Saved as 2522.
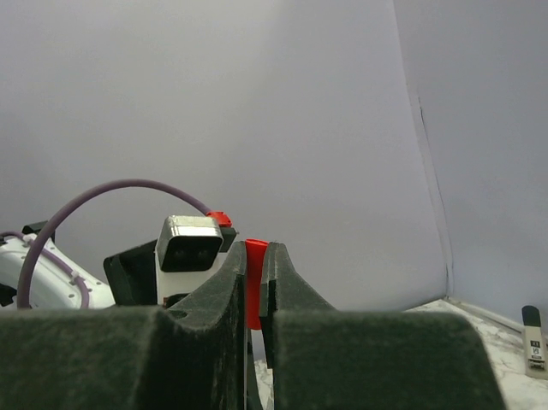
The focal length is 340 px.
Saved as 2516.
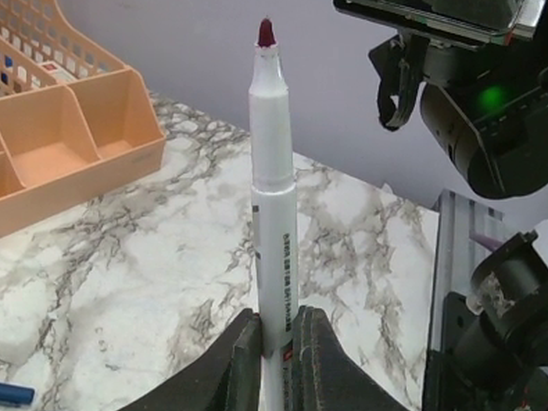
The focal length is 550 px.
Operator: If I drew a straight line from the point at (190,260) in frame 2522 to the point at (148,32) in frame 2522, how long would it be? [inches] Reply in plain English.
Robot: About 24in.
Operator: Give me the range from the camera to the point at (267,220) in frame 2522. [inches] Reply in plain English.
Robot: The depth is 30in.
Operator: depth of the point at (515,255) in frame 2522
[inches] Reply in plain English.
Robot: It's 27in away.
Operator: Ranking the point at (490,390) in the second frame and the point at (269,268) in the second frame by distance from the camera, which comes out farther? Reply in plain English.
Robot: The point at (490,390) in the second frame, it's more distant.
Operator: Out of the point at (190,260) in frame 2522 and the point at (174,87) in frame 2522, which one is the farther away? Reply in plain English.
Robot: The point at (174,87) in frame 2522, I'd say.
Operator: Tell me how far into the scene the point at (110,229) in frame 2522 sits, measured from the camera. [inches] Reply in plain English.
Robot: Approximately 27in.
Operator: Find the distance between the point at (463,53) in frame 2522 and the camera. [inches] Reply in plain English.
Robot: I'd estimate 27in.
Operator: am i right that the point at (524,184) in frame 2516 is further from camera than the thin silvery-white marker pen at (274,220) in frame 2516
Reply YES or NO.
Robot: YES
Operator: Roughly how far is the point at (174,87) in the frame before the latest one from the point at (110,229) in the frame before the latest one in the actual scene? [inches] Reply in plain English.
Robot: Close to 13in.
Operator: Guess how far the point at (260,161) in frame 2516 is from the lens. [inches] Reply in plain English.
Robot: 5in, roughly.
